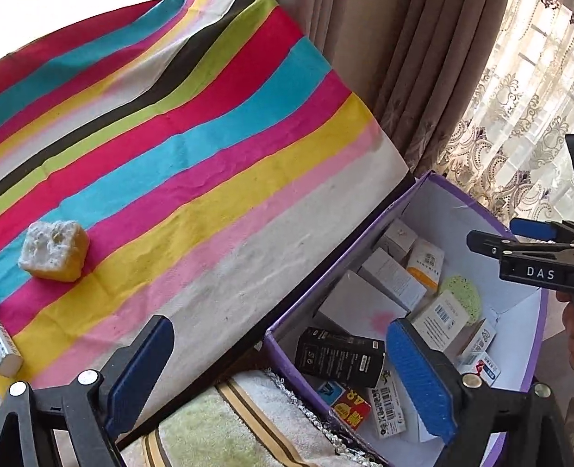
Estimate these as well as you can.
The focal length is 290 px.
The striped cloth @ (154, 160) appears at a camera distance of 0.29m.
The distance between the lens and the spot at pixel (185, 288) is 0.21m.
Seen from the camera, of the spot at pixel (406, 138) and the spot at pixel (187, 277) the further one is the spot at pixel (406, 138).
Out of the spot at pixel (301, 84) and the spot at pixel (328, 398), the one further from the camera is the spot at pixel (301, 84).
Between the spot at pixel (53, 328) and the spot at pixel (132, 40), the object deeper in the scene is the spot at pixel (132, 40).
